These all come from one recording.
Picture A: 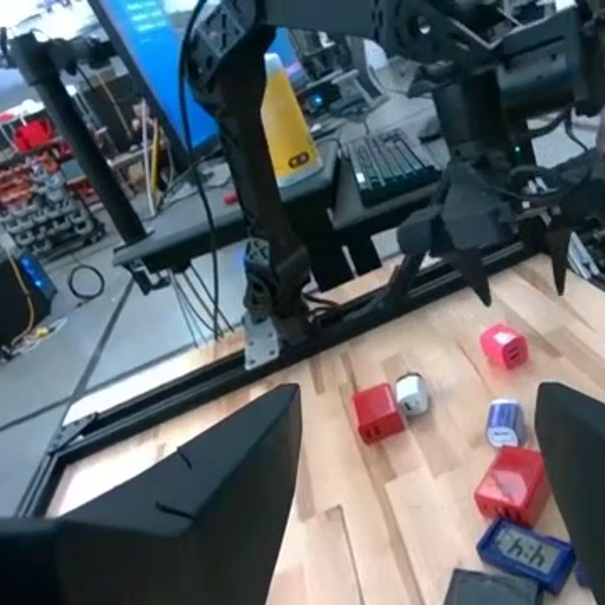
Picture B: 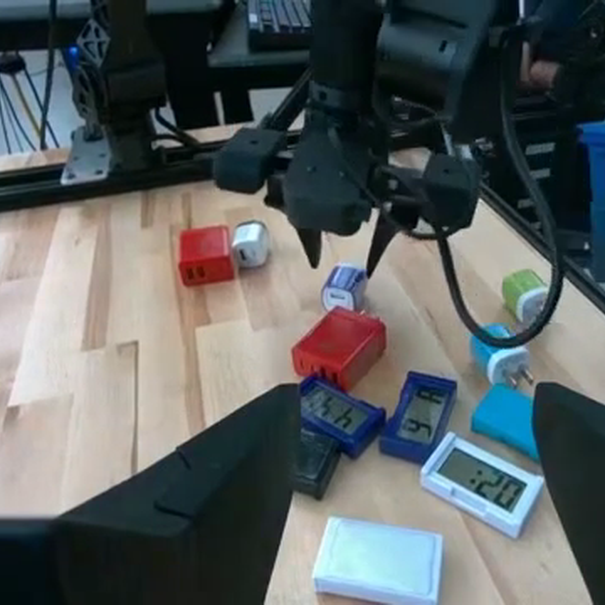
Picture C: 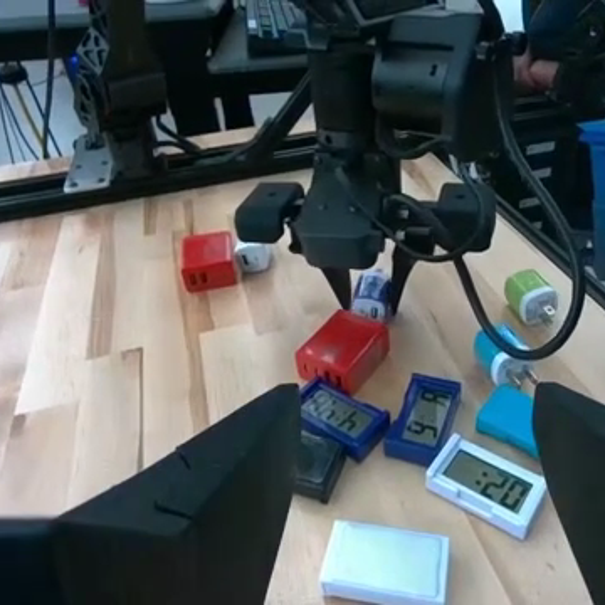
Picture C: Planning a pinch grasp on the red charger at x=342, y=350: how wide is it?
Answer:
A gripper closing on the red charger at x=342, y=350 needs an opening of about 5.9 centimeters.
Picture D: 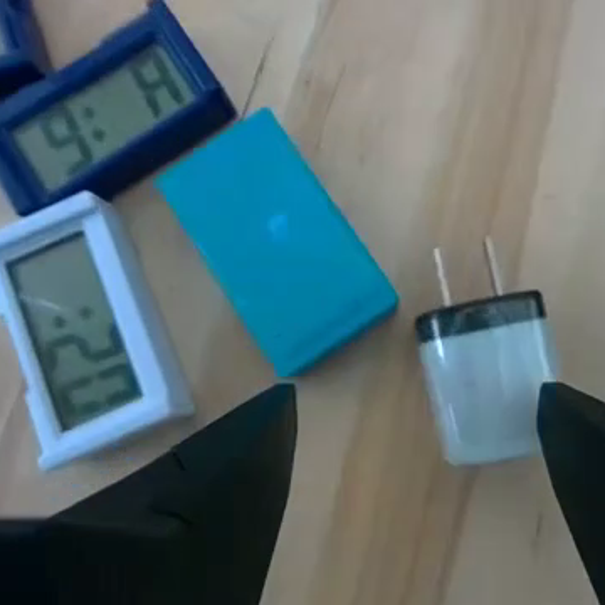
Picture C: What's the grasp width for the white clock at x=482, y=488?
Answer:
The width of the white clock at x=482, y=488 is 3.7 centimeters.
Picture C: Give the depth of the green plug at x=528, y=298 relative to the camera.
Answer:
Looking through the camera, the green plug at x=528, y=298 is about 41.7 centimeters away.
